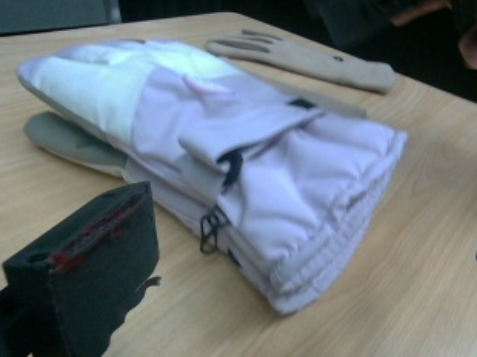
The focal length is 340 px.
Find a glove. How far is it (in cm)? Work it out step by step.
Position in the image: (257, 46)
Edge pixels: (214, 38), (394, 80)
Size in the image = √((394 - 214)² + (80 - 38)²) = 185 px
Physical size ≈ 24.2 cm
Distance from the camera = focal length × physical size / size in the image = 340 × 24.2 / 185 = 44.5 cm
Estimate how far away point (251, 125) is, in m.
0.17
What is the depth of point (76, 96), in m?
0.20
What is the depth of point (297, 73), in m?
0.42
